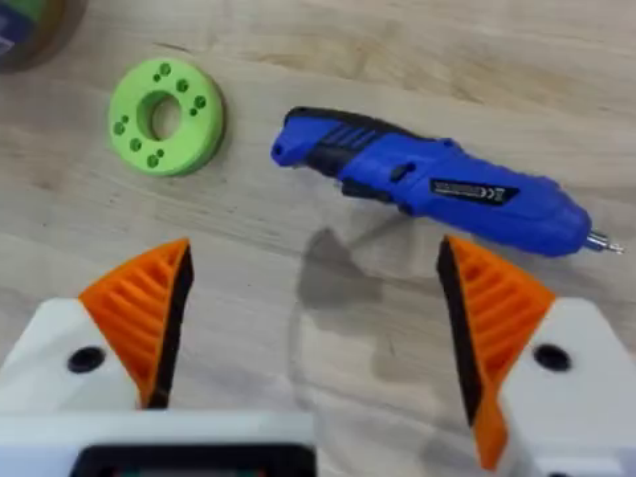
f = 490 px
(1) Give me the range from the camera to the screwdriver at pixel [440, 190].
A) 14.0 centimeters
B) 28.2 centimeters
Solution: B)
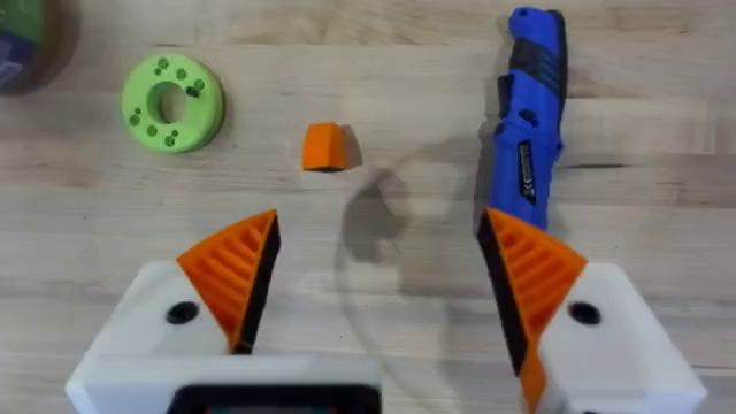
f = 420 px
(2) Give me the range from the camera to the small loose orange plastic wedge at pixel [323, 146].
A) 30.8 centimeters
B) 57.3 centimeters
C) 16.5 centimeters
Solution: A)
